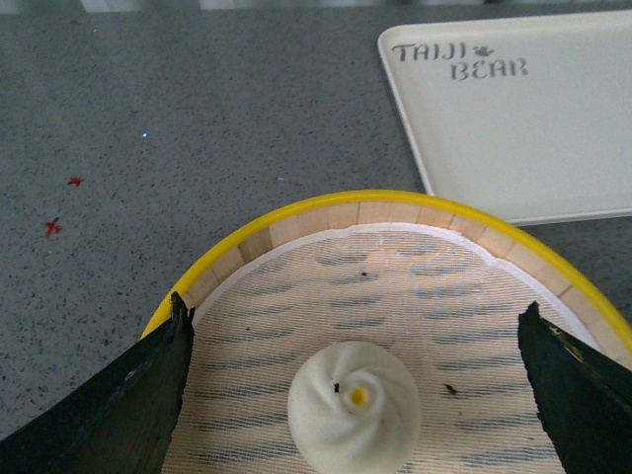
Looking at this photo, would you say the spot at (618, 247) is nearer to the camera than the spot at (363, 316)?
No.
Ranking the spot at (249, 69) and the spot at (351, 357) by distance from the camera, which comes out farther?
spot at (249, 69)
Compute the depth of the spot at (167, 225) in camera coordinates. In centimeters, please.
28.7
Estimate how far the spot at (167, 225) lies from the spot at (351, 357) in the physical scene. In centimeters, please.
18.1
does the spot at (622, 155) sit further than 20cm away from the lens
Yes.
